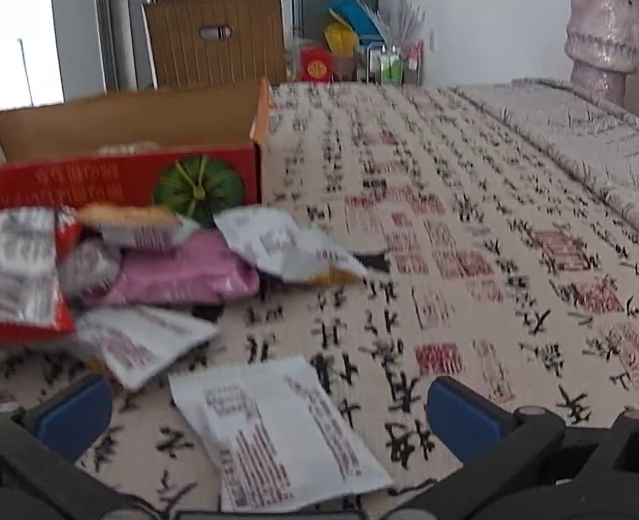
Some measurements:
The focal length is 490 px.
Comparing the surface at (370, 442) with the surface at (613, 43), the object at greater depth is the surface at (613, 43).
The image puts the surface at (297, 450) at a depth of 0.164 m.
The estimated depth of the surface at (25, 25) from the camera is 2.269 m.
The surface at (624, 373) lies at roughly 0.211 m from the camera.
Looking through the camera, the surface at (178, 163) is about 0.278 m away.
